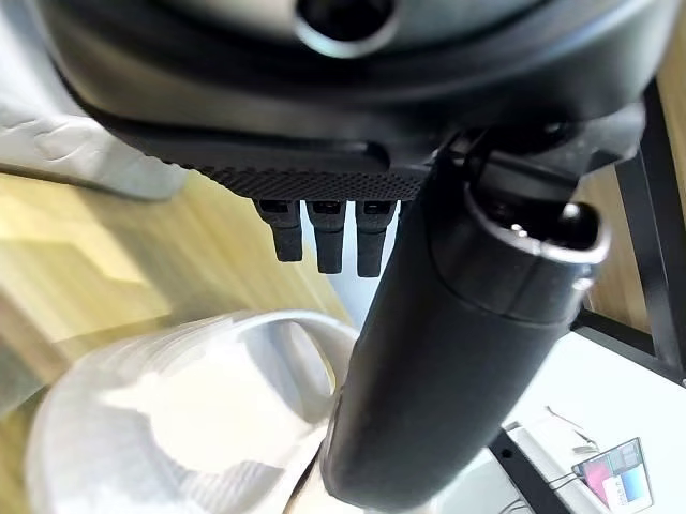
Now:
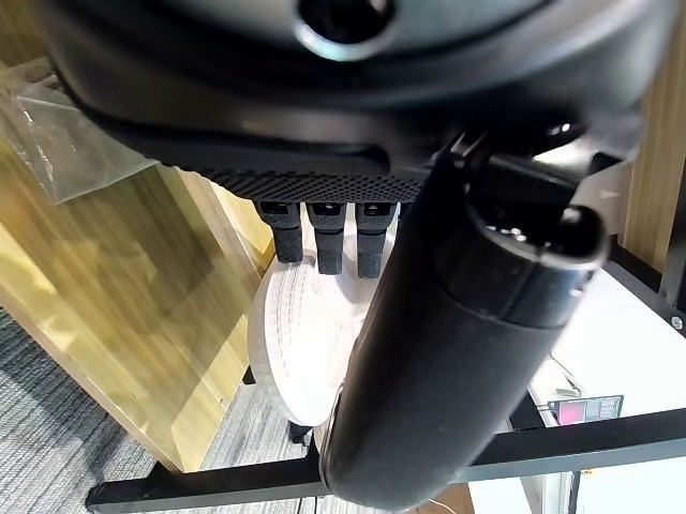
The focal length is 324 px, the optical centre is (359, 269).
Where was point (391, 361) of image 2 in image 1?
on the gripper
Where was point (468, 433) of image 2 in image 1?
on the gripper
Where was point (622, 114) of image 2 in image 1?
on the gripper
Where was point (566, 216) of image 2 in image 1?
on the gripper
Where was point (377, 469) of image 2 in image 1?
on the gripper
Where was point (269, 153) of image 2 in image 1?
on the gripper
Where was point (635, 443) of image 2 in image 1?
out of view
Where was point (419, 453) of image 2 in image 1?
on the gripper
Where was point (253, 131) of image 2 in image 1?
on the gripper
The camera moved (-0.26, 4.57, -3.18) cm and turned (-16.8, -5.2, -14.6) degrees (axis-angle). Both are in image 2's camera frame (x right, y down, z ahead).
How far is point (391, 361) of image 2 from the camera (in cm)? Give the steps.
In image 1: it moves with the camera, so can't triangulate
Depth ≈ 7.1 cm
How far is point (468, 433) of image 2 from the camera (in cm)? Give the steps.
In image 1: it moves with the camera, so can't triangulate
Depth ≈ 7.3 cm
